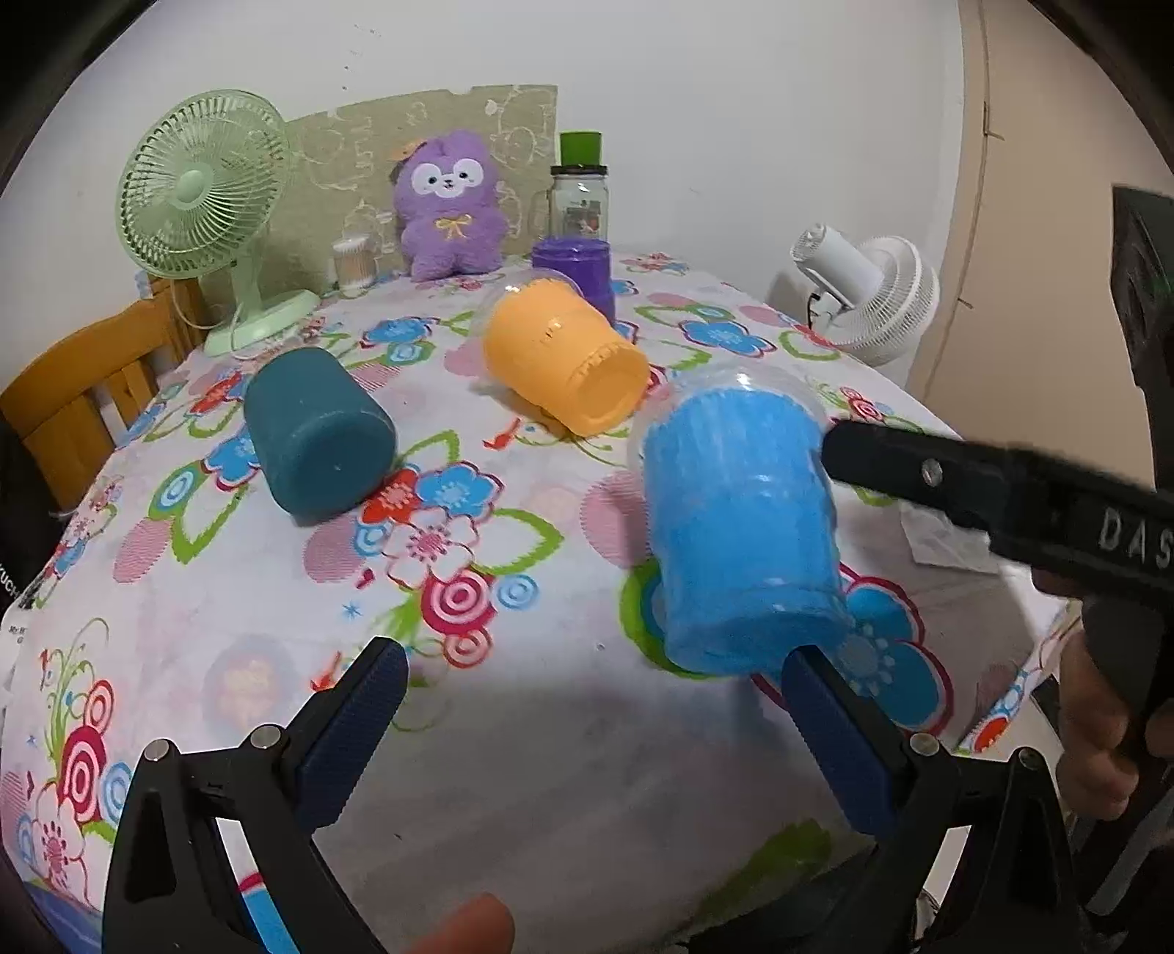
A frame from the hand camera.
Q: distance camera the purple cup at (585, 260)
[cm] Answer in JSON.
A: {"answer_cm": 25.8}
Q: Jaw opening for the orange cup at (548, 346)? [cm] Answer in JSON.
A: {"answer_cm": 5.9}
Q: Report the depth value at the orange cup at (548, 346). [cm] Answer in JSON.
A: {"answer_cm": 20.6}
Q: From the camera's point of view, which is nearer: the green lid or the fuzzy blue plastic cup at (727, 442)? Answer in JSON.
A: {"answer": "fuzzy blue plastic cup"}
